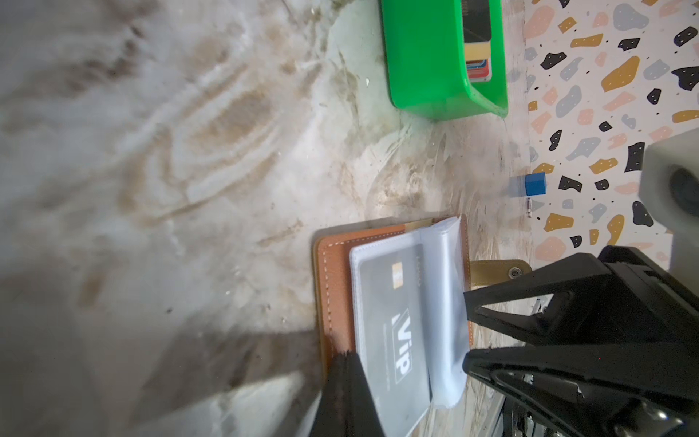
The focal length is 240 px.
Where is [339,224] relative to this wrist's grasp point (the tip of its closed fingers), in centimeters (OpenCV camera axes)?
(-0.3, -5.1, 0.9)

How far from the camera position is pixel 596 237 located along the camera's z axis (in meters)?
0.543

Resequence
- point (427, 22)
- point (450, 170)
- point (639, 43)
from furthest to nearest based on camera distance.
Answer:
point (639, 43) → point (450, 170) → point (427, 22)

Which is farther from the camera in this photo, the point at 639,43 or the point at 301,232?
the point at 639,43

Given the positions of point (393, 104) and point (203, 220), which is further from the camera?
point (393, 104)

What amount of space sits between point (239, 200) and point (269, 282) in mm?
27

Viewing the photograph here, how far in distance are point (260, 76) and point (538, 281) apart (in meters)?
0.170

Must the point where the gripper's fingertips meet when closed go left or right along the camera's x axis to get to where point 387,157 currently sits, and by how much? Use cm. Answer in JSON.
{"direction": "right", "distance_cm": 2.2}

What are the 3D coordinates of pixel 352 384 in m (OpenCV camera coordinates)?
(0.002, 0.046, 0.076)

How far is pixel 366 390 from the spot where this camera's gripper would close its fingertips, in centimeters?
2.3

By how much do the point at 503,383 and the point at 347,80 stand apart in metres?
0.159

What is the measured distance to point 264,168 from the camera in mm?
80

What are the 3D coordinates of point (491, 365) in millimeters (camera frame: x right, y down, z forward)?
(74, 65, 124)

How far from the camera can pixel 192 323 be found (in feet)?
0.211

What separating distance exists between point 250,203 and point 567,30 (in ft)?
2.666

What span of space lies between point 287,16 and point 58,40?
2.52 inches

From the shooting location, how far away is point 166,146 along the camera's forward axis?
61mm

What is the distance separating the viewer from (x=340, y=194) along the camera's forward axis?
105mm

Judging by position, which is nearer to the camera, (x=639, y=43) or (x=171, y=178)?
(x=171, y=178)

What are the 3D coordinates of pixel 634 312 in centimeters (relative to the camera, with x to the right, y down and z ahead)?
(14.0, 3.8, 11.9)

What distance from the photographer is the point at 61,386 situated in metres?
0.048

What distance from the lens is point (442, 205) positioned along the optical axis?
7.33 inches

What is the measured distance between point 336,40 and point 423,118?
82mm

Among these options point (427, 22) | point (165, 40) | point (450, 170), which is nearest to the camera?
point (165, 40)

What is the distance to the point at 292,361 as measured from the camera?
0.086m

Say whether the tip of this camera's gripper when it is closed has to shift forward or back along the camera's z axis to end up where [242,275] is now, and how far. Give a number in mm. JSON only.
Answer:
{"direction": "back", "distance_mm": 21}

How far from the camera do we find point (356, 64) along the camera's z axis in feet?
0.379
